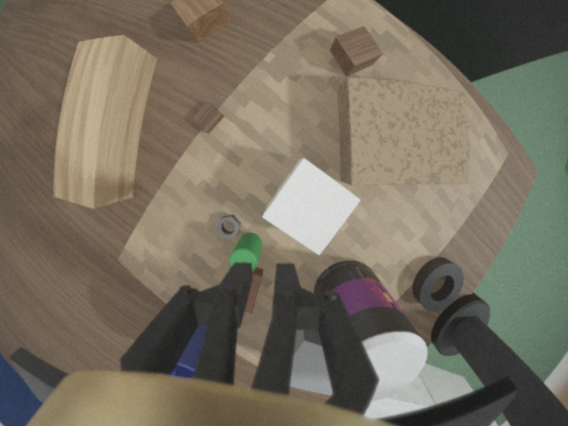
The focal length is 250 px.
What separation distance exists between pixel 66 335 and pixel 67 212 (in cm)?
23.6

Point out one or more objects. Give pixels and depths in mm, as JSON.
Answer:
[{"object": "can", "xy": [377, 325], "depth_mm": 133}, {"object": "block", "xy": [207, 117], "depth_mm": 204}, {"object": "cube", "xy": [310, 206], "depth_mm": 178}, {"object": "nut", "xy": [225, 230], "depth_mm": 231}, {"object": "cylinder", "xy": [247, 249], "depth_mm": 190}]

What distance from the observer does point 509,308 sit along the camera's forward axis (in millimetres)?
1221

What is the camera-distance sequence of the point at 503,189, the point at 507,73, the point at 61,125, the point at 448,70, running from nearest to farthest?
1. the point at 61,125
2. the point at 448,70
3. the point at 503,189
4. the point at 507,73

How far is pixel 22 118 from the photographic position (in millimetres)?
207

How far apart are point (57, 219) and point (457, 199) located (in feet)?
1.580

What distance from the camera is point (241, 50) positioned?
0.200m

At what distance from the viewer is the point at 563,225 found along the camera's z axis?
1.092 meters

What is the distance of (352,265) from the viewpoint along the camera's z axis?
0.223m

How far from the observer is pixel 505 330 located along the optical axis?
1266mm

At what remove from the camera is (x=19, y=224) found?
24.0cm

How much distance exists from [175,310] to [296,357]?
0.162m

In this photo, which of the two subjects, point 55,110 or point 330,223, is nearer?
point 330,223

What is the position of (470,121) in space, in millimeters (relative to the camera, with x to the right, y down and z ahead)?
(203, -98, 208)

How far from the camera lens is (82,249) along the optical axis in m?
0.243

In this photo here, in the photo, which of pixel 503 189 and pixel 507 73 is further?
pixel 507 73

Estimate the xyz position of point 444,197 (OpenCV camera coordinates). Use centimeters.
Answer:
(16.6, -1.6, 22.6)

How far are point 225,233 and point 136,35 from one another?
238 mm
